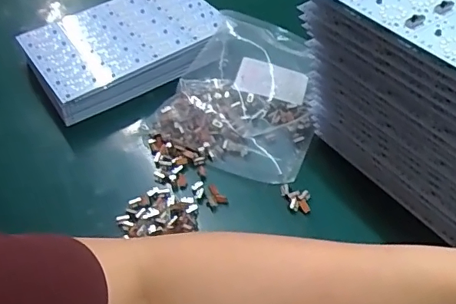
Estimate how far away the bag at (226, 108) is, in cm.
59.0
